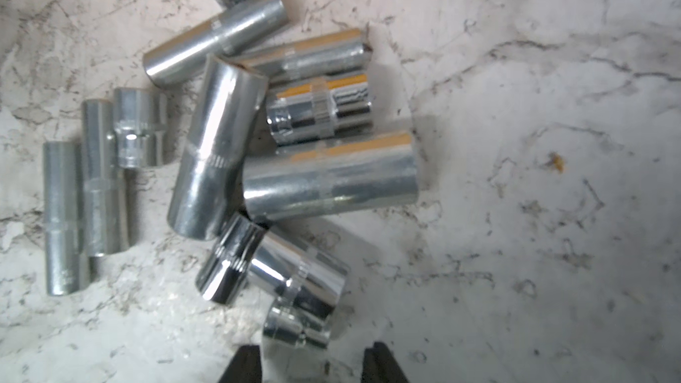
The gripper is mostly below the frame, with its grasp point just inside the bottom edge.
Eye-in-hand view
Depth aside, aligning with the long socket at (249,23) needs a move of 0.021 meters to the left and 0.082 meters up.
The remaining forward travel before the fingers are even with the long socket at (249,23) is 0.052 meters.
